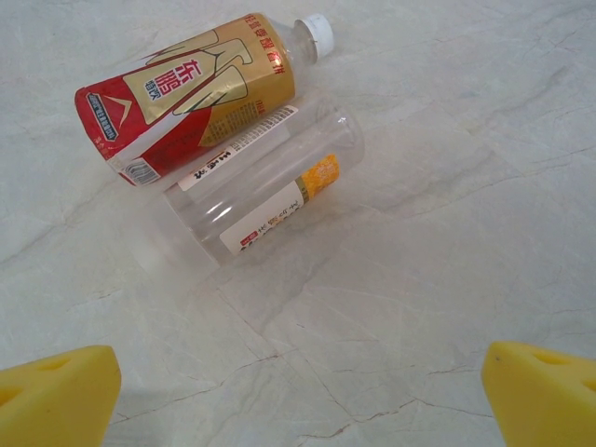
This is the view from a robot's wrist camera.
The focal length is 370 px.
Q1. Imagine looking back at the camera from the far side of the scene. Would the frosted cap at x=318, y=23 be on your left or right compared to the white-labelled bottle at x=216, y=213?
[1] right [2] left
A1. 2

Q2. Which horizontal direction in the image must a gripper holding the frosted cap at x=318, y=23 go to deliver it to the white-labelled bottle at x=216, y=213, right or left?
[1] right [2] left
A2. 2

